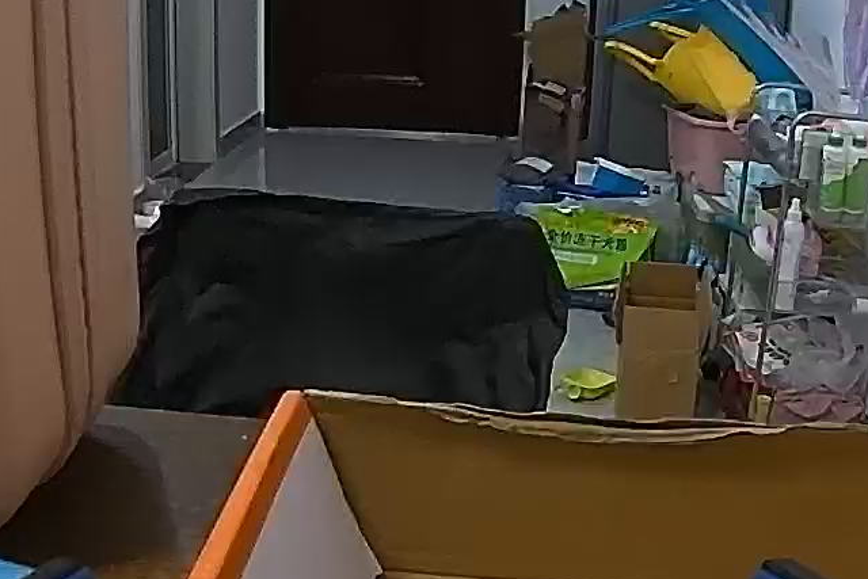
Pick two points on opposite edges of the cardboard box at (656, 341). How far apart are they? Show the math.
True span ≈ 17.3 cm
Endpoints: (617, 341), (704, 341)
Span in pixels = 704 - 617 = 87 px
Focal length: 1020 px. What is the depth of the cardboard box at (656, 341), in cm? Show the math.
Depth = focal length * true span / span in pixels = 1020 * 17.3 / 87 = 202.8 cm
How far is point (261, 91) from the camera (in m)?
4.618
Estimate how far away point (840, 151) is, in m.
1.647
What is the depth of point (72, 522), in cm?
35.0
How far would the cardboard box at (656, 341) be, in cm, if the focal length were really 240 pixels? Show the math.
Depth = focal length * true span / span in pixels = 240 * 17.3 / 87 = 47.7 cm
